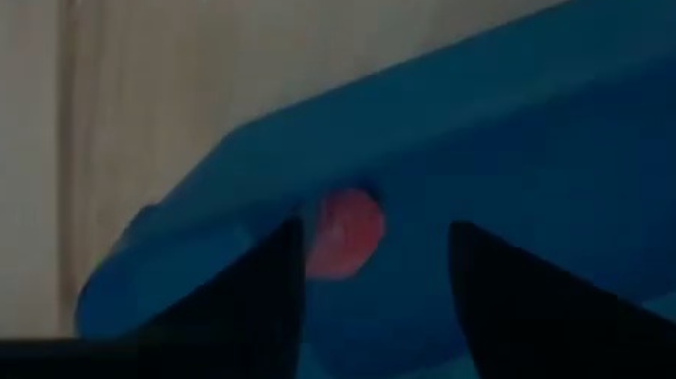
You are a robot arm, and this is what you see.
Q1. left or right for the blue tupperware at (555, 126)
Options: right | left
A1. right

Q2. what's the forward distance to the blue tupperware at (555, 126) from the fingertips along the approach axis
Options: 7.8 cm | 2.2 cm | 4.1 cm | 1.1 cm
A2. 4.1 cm

